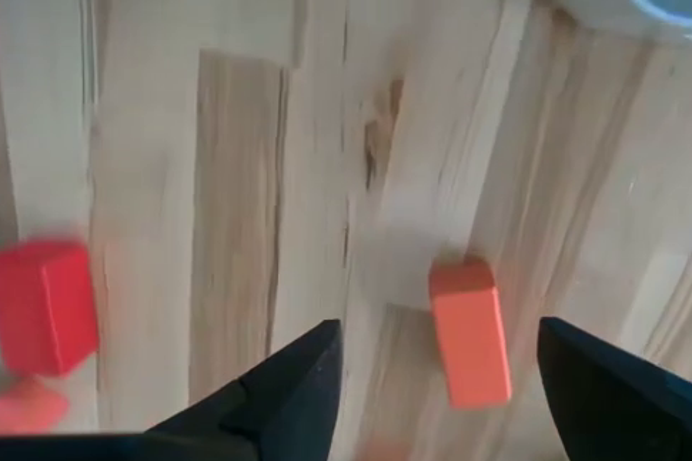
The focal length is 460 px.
**Estimate the straight-line distance from the gripper tips to the red block at (36,273). Roughly is fine. Spell it out.**
Two hundred two millimetres

**How far away along the pointing direction is the orange block at (464,287) from the gripper fingertips? Roughly is fine. Spell it out.**
Ninety-one millimetres

**gripper to the orange block at (464,287): go left or go right?**
Right

